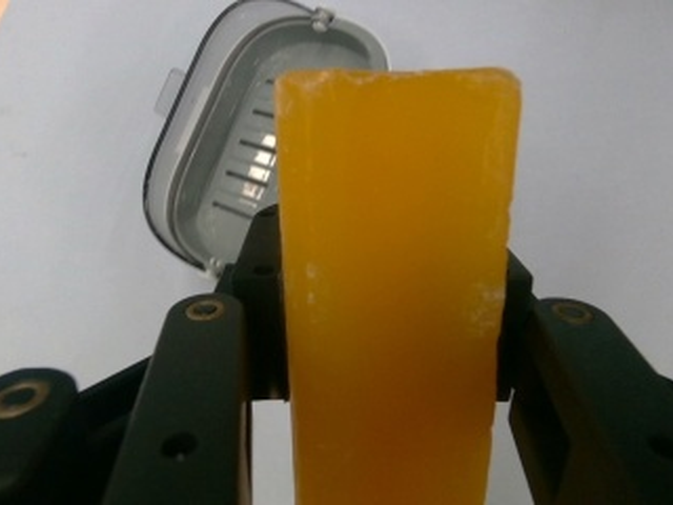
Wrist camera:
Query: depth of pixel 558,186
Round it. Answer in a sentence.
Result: Pixel 558,186 sits about 23 centimetres away.
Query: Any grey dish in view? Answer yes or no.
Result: Yes
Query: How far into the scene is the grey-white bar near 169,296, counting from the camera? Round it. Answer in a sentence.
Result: This photo doesn't show any grey-white bar.
